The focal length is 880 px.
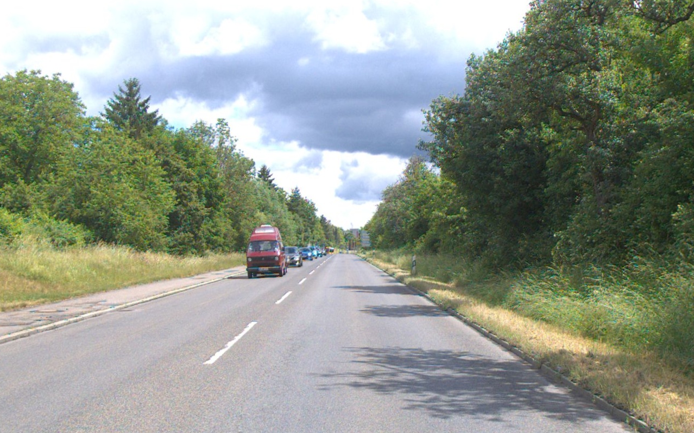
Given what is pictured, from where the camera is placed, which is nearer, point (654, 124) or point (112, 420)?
point (112, 420)

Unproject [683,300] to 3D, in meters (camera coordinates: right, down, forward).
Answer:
(5.09, 1.21, 13.12)

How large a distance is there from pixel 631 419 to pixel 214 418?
371 centimetres

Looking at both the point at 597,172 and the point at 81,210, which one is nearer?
the point at 597,172

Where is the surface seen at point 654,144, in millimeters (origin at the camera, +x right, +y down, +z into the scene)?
(6760, -1515, 19199)

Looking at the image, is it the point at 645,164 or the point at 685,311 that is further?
the point at 645,164

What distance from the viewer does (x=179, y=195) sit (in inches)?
2498

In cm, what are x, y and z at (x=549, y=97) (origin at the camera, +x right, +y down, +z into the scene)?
(496, -277, 2143)

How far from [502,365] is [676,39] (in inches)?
588

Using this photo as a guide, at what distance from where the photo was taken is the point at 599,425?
24.7 feet

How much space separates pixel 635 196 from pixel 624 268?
1732 millimetres

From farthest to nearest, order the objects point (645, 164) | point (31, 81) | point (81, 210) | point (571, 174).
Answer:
point (31, 81) → point (81, 210) → point (571, 174) → point (645, 164)

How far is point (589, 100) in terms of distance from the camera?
20648 millimetres

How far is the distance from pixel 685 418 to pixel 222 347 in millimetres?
7547

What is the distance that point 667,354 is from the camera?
12.1 m

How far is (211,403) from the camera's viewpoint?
8.42 meters

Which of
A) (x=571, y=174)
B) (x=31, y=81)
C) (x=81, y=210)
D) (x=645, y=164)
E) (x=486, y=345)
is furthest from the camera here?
(x=31, y=81)

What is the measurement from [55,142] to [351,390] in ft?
205

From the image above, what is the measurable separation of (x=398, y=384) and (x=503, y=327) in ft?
17.3

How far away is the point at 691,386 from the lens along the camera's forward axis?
894cm

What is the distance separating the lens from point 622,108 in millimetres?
24685

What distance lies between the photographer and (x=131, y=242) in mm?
55085

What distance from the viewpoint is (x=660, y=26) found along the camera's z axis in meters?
11.9
